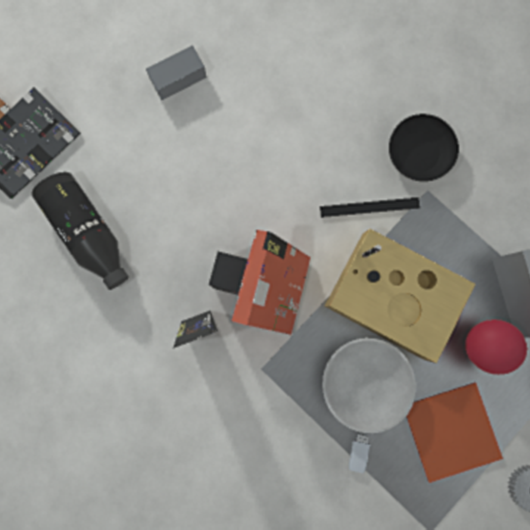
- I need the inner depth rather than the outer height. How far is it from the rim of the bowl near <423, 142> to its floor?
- about 2.0 cm
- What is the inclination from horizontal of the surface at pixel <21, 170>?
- about 15°
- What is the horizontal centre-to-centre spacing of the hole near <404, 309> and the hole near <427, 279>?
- about 4.7 cm
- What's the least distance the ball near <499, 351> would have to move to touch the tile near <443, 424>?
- about 2.3 cm
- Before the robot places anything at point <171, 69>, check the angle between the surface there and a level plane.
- about 0°
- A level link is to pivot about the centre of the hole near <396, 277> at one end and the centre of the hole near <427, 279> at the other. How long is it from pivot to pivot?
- about 3.8 cm
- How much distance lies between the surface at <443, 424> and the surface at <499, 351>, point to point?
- about 12.2 cm
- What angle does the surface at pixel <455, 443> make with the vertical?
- about 90°
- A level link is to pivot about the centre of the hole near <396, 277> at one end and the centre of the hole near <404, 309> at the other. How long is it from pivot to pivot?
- about 4.0 cm
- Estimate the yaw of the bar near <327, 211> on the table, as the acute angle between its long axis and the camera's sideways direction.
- about 6°
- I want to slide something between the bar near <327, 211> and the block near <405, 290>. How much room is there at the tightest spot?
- about 2.7 cm
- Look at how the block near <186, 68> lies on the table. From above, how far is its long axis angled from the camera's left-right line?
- about 28°
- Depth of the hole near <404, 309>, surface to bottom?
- about 0.5 cm
